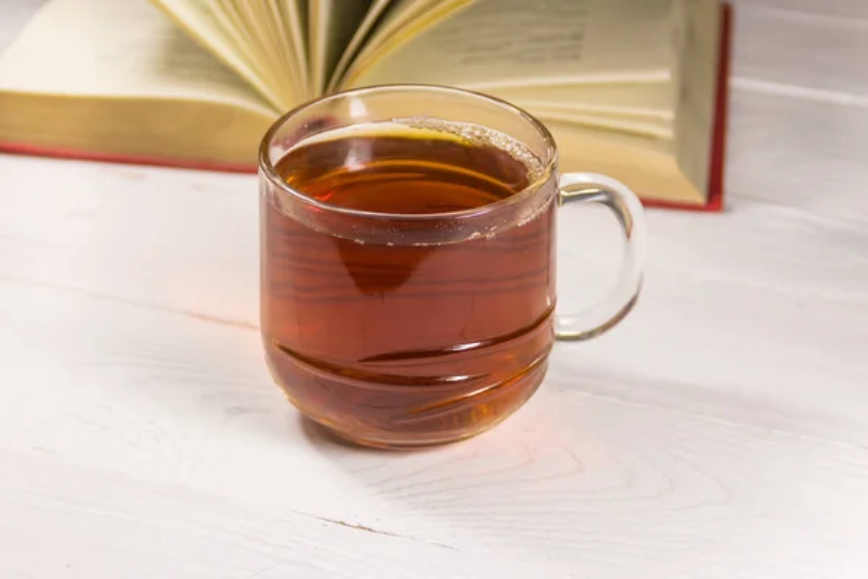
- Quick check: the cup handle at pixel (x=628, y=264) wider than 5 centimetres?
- Nope
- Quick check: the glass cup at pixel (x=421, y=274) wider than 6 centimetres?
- Yep
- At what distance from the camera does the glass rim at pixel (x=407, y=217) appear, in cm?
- 46.9 centimetres, roughly.
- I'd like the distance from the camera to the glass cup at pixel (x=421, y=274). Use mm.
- Looks like 477 millimetres.
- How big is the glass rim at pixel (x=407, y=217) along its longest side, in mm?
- Around 79 millimetres, longest side.
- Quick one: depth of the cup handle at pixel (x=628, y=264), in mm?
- The camera is 535 millimetres from the cup handle at pixel (x=628, y=264).
